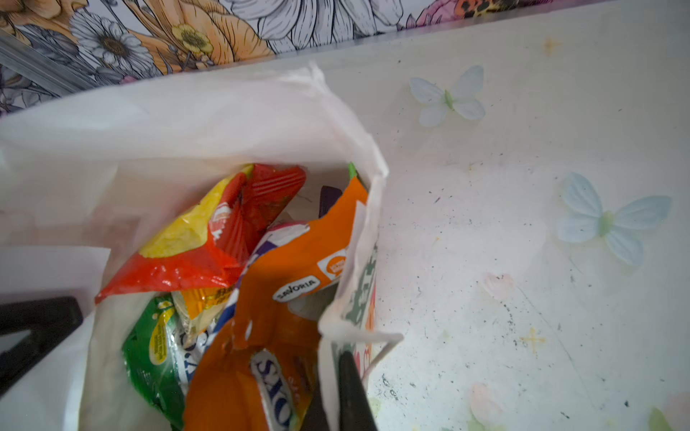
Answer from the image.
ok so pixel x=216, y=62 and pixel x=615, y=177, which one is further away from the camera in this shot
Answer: pixel x=216, y=62
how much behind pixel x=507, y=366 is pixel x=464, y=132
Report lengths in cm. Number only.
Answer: 5.8
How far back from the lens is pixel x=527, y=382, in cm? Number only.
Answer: 27.7
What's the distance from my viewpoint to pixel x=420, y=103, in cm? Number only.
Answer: 36.5
